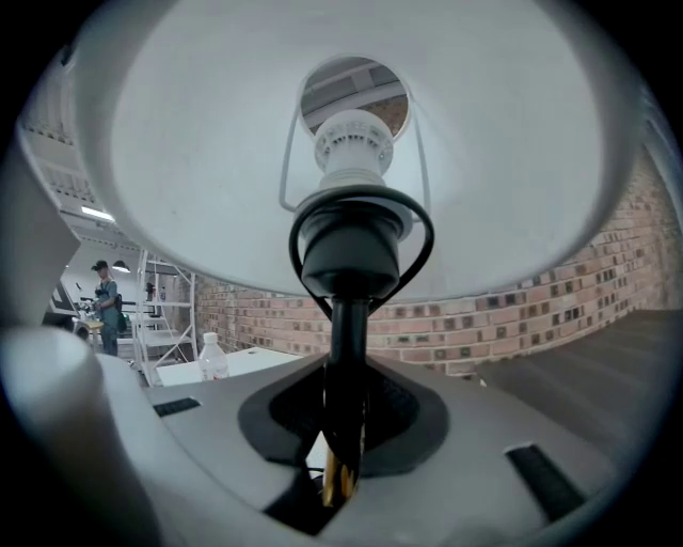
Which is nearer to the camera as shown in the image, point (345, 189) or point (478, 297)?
point (345, 189)

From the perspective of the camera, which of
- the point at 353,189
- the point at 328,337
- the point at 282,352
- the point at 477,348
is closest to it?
the point at 353,189

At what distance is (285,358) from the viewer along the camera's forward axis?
0.741m

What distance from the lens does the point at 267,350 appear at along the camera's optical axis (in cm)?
84.5

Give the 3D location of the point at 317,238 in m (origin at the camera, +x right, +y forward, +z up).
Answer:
(-0.013, 0.081, 0.016)

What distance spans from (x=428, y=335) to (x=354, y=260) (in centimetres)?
64.0

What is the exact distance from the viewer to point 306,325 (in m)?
0.786

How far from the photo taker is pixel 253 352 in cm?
80.7

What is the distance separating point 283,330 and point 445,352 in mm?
804

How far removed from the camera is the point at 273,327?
880mm

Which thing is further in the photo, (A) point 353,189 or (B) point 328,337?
(B) point 328,337

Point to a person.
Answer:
(106,303)

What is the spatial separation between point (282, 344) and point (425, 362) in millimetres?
737

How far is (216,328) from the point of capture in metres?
1.181

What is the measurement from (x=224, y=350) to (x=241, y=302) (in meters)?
0.524

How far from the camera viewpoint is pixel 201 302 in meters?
1.373

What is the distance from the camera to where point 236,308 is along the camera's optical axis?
3.477 ft

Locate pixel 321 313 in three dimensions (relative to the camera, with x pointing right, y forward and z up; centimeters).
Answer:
(-10.4, 76.0, -21.1)
